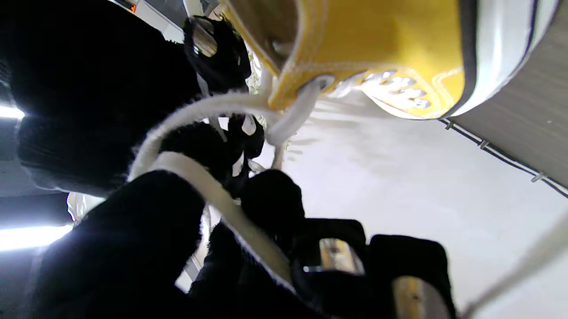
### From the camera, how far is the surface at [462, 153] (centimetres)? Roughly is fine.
Looking through the camera, the surface at [462, 153] is about 34 centimetres away.

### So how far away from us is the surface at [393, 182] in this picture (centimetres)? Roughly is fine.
In camera coordinates, the surface at [393, 182] has a depth of 38 centimetres.

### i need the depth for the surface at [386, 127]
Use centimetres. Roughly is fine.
The surface at [386, 127] appears at a camera distance of 40 centimetres.

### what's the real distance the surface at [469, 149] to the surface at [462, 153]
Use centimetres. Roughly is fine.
The actual distance between the surface at [469, 149] and the surface at [462, 153] is close to 1 centimetre.

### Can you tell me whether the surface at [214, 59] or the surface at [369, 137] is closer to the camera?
Between the surface at [369, 137] and the surface at [214, 59], the nearer to the camera turns out to be the surface at [214, 59].

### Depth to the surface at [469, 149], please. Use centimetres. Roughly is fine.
Measured from the camera, the surface at [469, 149] is 34 centimetres away.

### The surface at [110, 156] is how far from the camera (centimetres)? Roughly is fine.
In this image, the depth of the surface at [110, 156] is roughly 11 centimetres.

